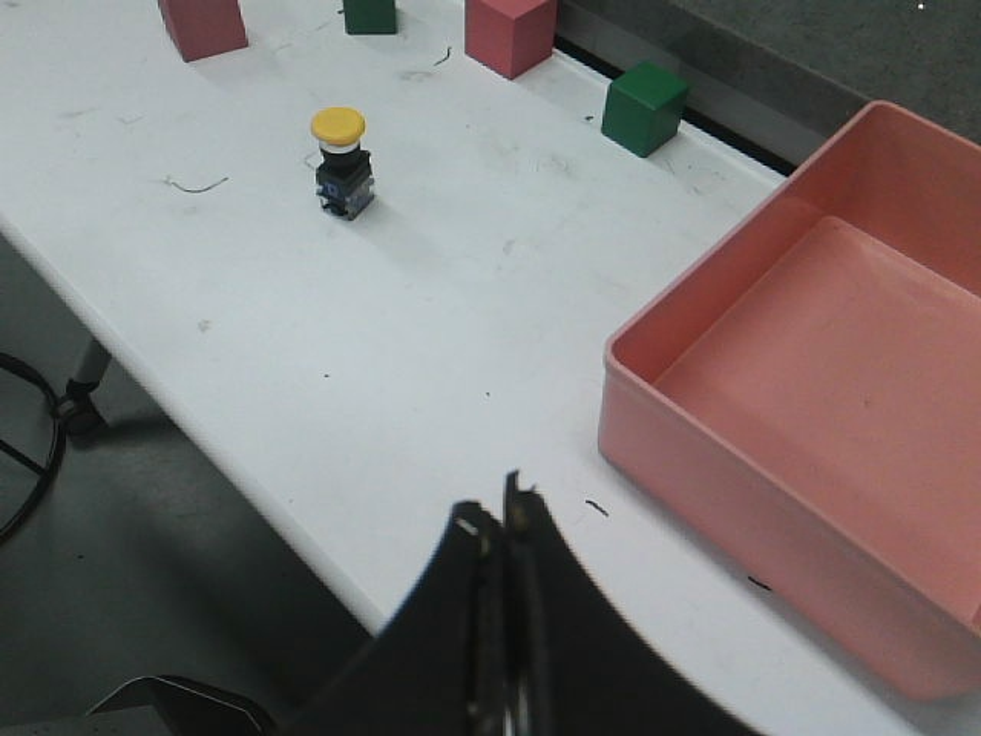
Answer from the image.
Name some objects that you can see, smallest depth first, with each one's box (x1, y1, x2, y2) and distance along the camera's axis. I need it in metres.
pink plastic bin: [599, 103, 981, 699]; 0.495 m
green cube: [601, 61, 690, 156]; 0.602 m

